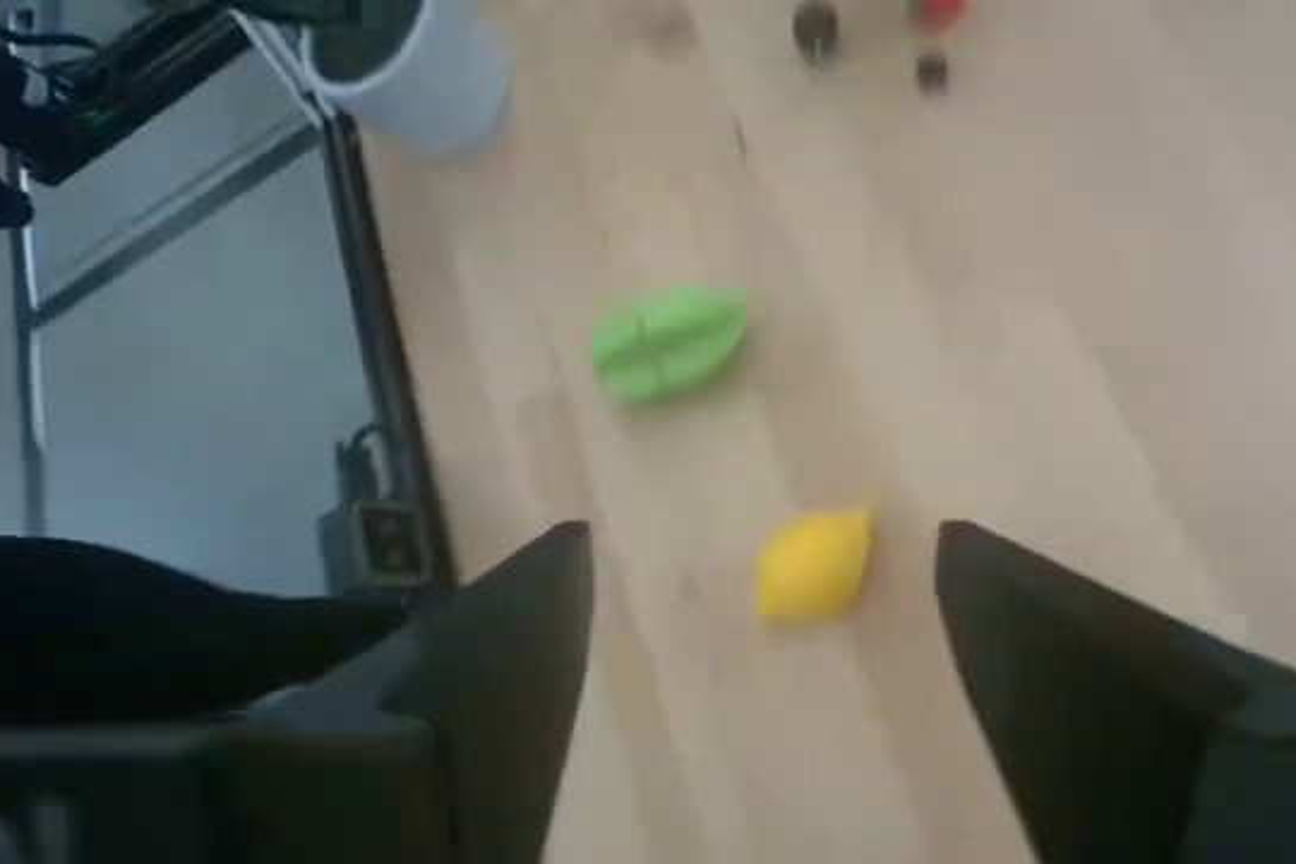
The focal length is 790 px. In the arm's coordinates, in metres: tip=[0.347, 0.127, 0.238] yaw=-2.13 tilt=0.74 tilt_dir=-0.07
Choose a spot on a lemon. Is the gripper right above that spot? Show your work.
Lemon: at (810, 562)
Going straight down, the gripper lands at: (964, 624)
Gap right in the picture ≈ -0.055 m
Gap up in the picture ≈ 0.023 m
Picture right, in the arm's axes = (cos(yaw), sin(yaw)) = (cos(-2.13), sin(-2.13)) = (-0.531, -0.848)
Picture up, in the arm's axes = (-sin(yaw), cos(yaw)) = (0.848, -0.531)
Move = gap right × picture right + gap up × picture up = -0.055 × (-0.531, -0.848) + 0.023 × (0.848, -0.531) = (0.049, 0.034) m
Goal = tip + move = (0.347, 0.127) + (0.049, 0.034) = (0.396, 0.161) m
Distance to move = √(0.049² + 0.034²) = 0.060 m
Lined up (within 0.02 m)? 0.060 ≥ 0.02, so no
